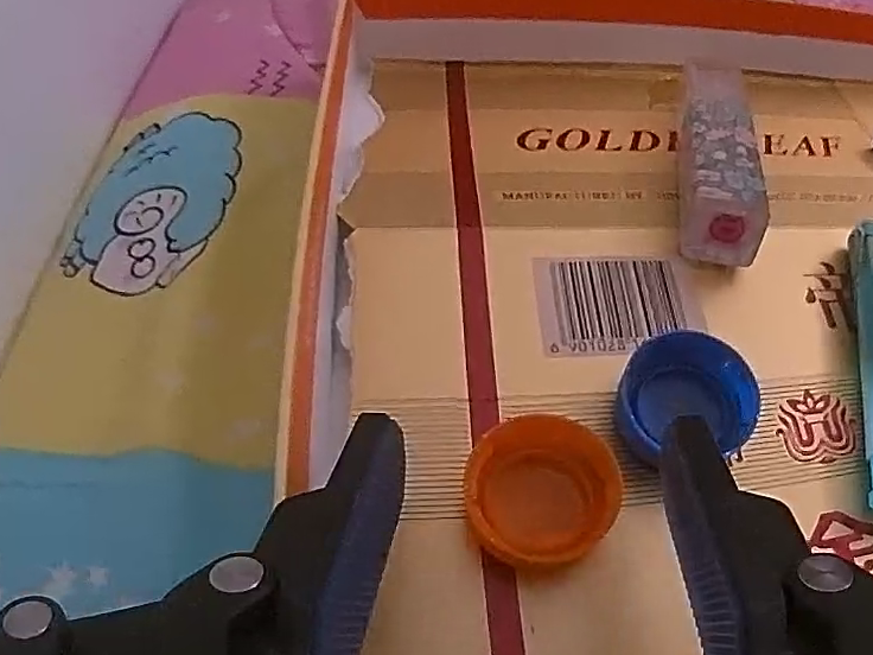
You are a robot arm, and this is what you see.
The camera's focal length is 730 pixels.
Input: Nudge the orange cap @ x=543, y=496 a little leftward in the picture: are the blue cap @ x=689, y=395 and the orange cap @ x=543, y=496 then closer together or further apart?
Output: Further apart
Input: In image terms, which way, left or right, should the gripper shift to go from the blue cap @ x=689, y=395 over to the orange cap @ x=543, y=496?
Output: Left
